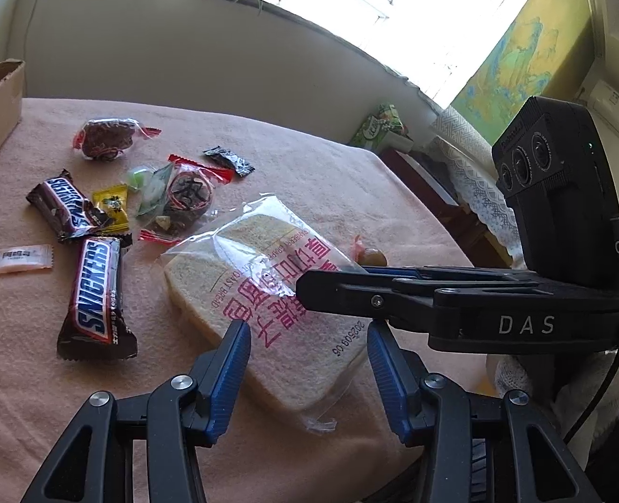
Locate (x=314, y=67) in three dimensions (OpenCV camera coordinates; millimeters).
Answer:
(16, -547, 745)

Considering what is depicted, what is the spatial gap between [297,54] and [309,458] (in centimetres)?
87.1

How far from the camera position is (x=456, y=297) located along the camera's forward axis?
7.5 cm

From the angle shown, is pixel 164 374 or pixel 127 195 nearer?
pixel 164 374

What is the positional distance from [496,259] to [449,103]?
835mm

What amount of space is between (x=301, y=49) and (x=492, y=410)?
87.4 cm

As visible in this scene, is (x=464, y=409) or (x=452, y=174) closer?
(x=464, y=409)

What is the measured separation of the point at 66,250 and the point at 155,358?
8.7 cm

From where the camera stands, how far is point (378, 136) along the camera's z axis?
3.147 ft

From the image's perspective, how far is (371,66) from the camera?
0.811m

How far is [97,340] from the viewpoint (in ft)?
0.332

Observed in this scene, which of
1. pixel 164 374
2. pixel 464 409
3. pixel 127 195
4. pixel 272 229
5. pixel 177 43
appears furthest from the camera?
pixel 177 43

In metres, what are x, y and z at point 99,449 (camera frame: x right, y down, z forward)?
(-0.050, 0.047, 0.044)

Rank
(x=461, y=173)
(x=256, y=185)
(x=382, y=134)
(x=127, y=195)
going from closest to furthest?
1. (x=127, y=195)
2. (x=256, y=185)
3. (x=382, y=134)
4. (x=461, y=173)

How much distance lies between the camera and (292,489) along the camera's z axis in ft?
0.351

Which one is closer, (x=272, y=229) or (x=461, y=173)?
(x=272, y=229)

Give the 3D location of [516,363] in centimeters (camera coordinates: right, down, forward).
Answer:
(10.5, 5.7, 11.2)

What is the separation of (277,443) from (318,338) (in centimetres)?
6.0

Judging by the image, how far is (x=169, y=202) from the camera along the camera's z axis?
174mm

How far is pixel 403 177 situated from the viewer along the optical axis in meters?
0.946

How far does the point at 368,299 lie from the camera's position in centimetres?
10.9

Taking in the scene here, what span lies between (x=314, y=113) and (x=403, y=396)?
953 millimetres

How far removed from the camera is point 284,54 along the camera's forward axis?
674 millimetres
